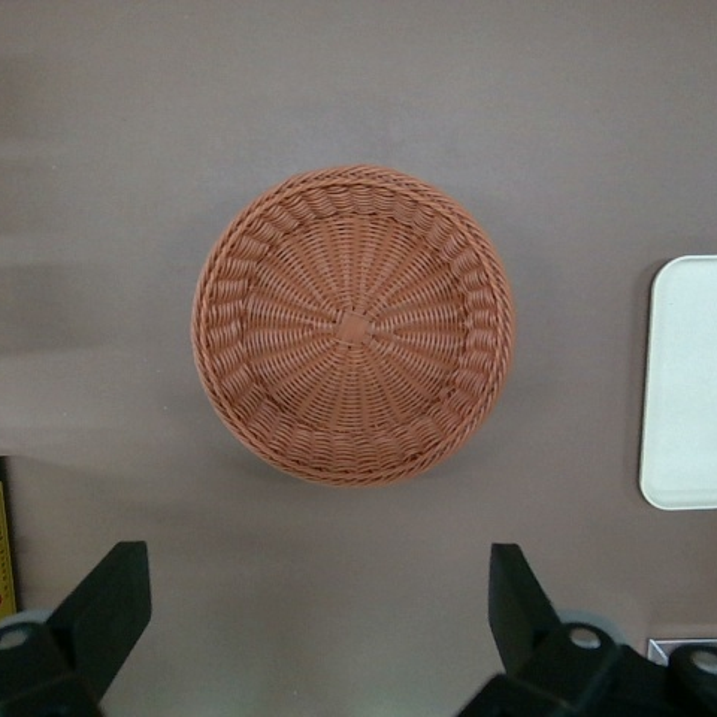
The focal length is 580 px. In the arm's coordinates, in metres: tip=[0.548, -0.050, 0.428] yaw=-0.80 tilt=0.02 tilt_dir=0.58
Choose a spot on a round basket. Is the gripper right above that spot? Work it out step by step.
Round basket: at (351, 329)
Going straight down, the gripper lands at: (350, 358)
Offset right in the picture ≈ 0.002 m
Offset up in the picture ≈ 0.029 m
Picture right, in the arm's axes = (cos(yaw), sin(yaw)) = (cos(-0.80), sin(-0.80)) = (0.697, -0.717)
Picture up, in the arm's axes = (-sin(yaw), cos(yaw)) = (0.717, 0.697)
Move = offset right × picture right + offset up × picture up = 0.002 × (0.697, -0.717) + 0.029 × (0.717, 0.697) = (0.022, 0.019) m
New position = tip + move = (0.548, -0.050) + (0.022, 0.019) = (0.570, -0.031) m
Distance to move = √(0.022² + 0.019²) = 0.029 m
Lined up (within 0.02 m)? 0.029 ≥ 0.02, so no
